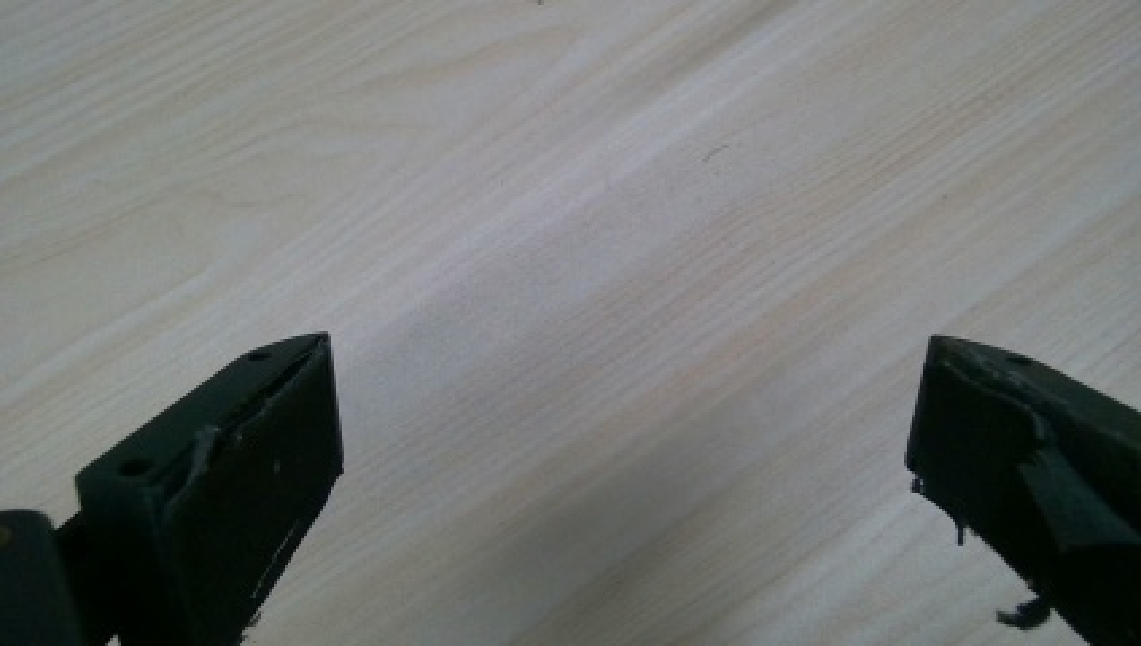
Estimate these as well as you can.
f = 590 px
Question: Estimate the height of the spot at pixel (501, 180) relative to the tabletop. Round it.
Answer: 0 centimetres.

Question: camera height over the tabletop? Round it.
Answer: 15 centimetres.

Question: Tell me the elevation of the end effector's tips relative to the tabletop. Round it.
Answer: 4 centimetres.

